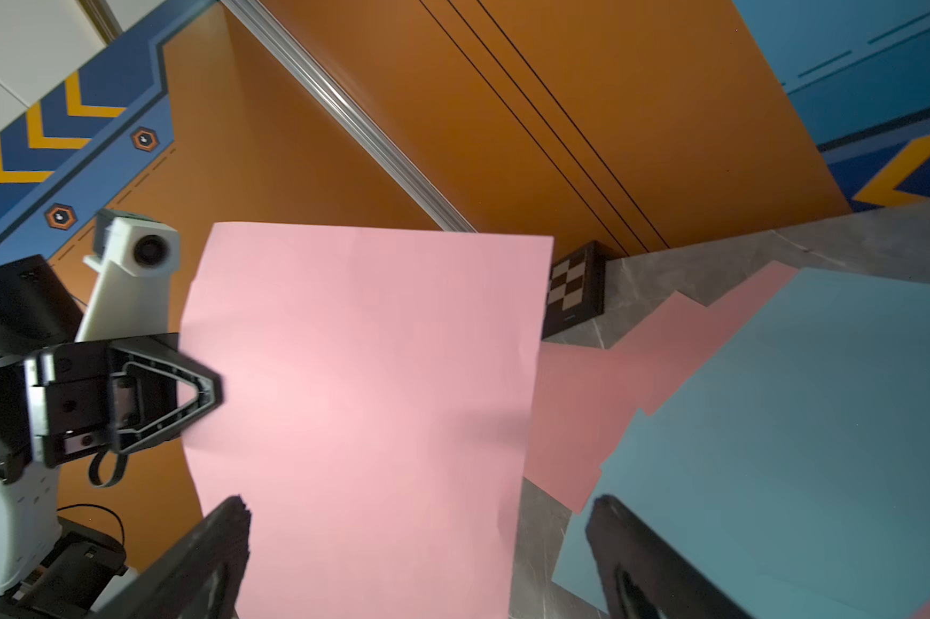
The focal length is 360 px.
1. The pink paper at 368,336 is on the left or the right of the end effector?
Left.
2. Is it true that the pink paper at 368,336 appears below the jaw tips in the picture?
No.
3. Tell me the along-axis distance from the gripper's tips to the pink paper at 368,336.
3.3 in.
